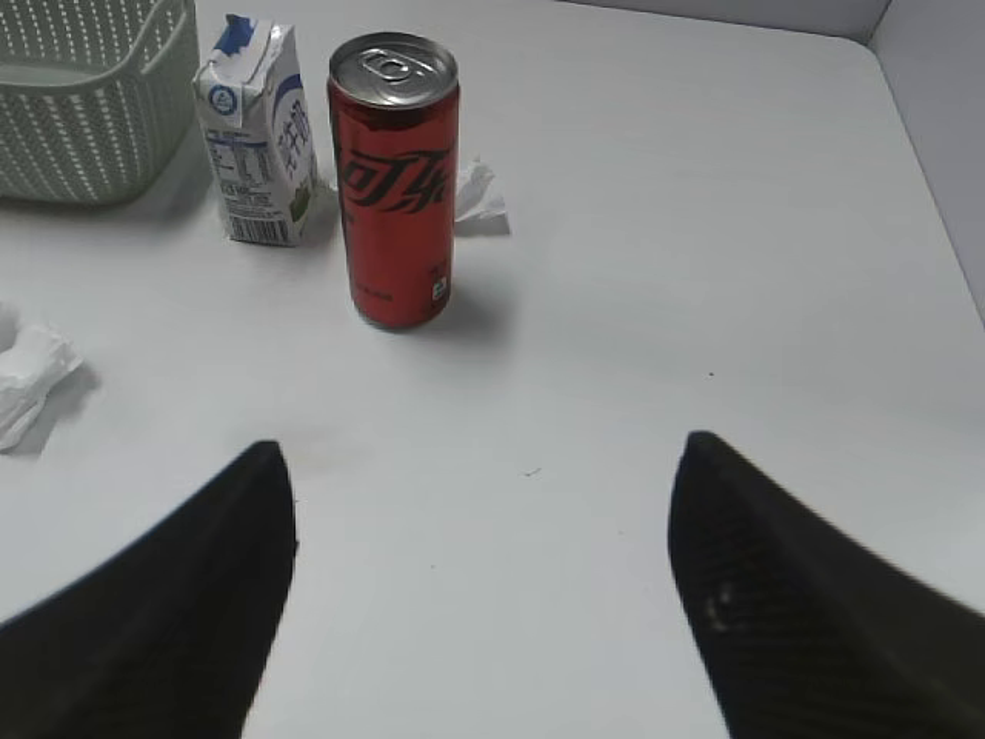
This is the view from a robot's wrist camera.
the cola - width:
5.4 cm
length estimate for the cola:
15.0 cm
estimated depth of the basket:
36.8 cm
the cola camera distance:
32.8 cm
